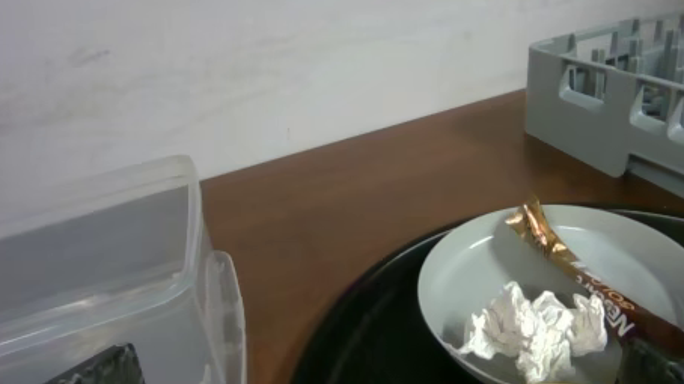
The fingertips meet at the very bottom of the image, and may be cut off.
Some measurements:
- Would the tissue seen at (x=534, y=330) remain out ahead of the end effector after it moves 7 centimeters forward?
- yep
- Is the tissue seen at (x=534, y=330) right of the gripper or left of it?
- right
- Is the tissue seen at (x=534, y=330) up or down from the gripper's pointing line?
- down
